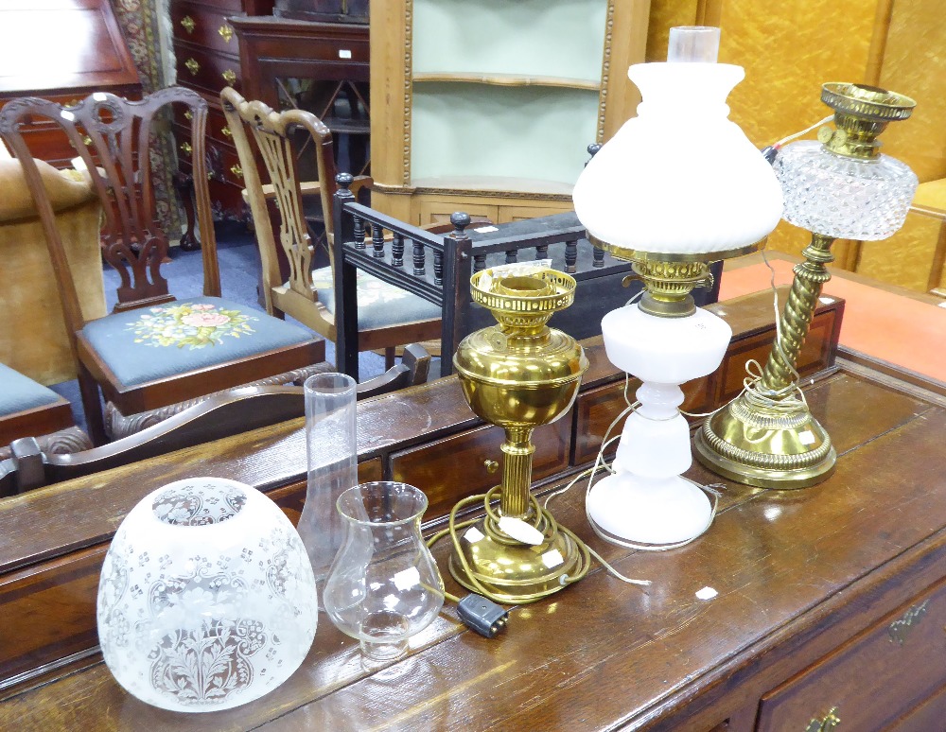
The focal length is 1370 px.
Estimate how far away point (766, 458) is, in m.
1.63
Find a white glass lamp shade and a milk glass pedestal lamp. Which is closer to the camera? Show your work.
White glass lamp shade: pixel (205, 597), depth: about 120.6 cm
Milk glass pedestal lamp: pixel (672, 247), depth: about 137.8 cm
Depths: 120.6 < 137.8
Closer: white glass lamp shade
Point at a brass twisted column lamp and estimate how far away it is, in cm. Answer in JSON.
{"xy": [829, 211], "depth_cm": 155.5}
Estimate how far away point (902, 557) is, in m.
1.49
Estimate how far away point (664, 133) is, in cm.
136.7
